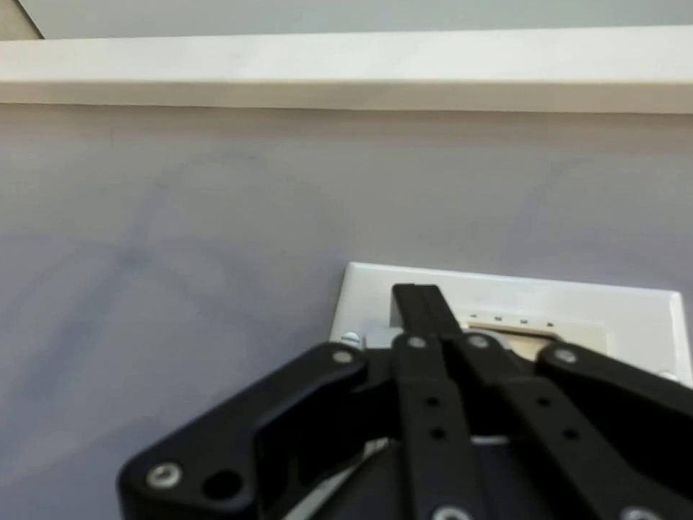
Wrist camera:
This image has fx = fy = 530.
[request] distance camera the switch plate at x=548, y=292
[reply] ~183 millimetres
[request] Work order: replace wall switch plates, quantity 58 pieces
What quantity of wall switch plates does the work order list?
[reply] The work order lists 58 pieces.
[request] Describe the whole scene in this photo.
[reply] A black gripper held together with metal screws reaches up from the bottom of the view toward a white wall plate with a cream insert. The plate is on a pale grey-blue wall with faint, darker swirling marks. A long white ledge or trim strip runs across the wall above it.
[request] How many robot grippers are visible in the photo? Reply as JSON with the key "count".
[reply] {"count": 1}
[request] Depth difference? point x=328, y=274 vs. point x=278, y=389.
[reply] ~92 millimetres
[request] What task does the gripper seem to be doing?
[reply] It seems to be reaching for the switch on the wall, probably to operate it.
